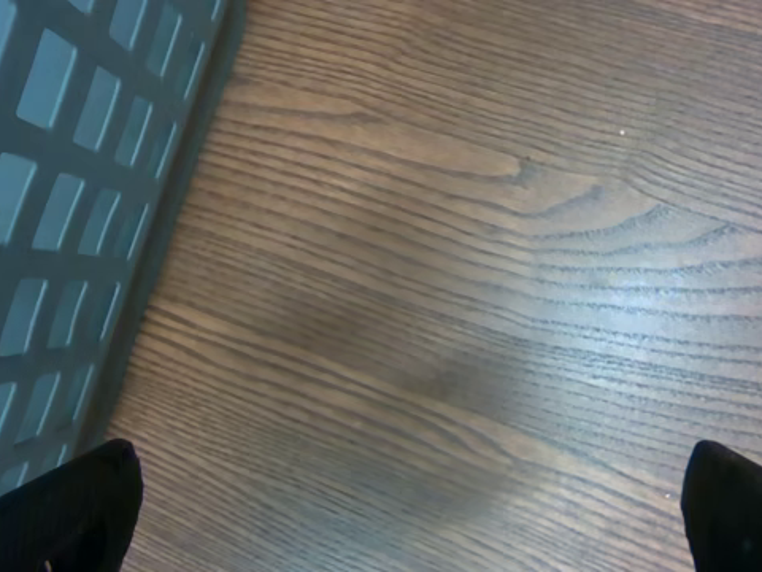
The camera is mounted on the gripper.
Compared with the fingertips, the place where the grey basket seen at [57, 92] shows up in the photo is higher.
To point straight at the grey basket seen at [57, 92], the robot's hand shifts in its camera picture up.
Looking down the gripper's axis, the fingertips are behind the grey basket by 9.1 centimeters.
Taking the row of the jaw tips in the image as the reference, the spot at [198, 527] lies below it.
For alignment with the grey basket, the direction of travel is left.
